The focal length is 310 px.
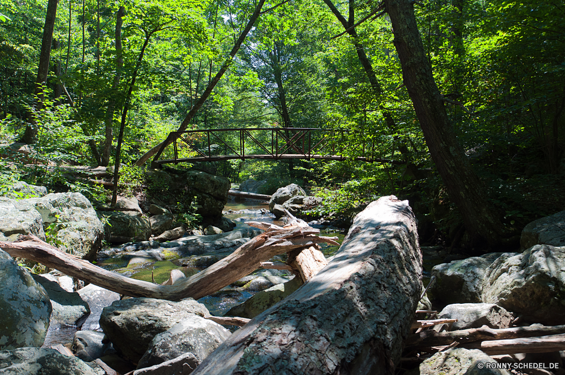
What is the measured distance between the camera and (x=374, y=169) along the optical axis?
7.20 metres

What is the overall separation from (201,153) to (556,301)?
9693 mm

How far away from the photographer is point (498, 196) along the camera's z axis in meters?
4.77

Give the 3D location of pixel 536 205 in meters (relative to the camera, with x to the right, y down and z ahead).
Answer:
(3.51, 0.25, 4.33)

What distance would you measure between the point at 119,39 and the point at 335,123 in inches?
272

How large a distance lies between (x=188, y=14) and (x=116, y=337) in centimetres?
739

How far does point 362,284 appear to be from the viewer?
1.70 m

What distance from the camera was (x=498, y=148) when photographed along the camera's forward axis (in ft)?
18.4

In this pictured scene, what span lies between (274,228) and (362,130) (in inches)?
156

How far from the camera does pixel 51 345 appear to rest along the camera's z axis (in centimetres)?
272

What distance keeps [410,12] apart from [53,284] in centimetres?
581

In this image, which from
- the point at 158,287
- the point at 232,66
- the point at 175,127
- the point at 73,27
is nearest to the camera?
the point at 158,287

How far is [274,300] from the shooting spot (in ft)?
12.4

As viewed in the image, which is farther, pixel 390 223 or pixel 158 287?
pixel 158 287

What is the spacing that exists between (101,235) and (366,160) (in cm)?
567

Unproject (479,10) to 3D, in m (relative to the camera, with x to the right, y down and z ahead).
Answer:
(3.02, -2.72, 4.82)

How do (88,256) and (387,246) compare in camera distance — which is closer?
(387,246)

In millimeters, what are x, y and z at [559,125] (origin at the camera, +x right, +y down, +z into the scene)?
(4082, -913, 4633)

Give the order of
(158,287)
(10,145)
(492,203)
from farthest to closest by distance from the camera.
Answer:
1. (10,145)
2. (492,203)
3. (158,287)

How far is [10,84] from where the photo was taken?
15.0 meters

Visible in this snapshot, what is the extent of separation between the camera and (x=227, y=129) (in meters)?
10.1

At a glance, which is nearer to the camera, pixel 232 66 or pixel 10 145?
pixel 10 145

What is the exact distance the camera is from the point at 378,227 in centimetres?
270
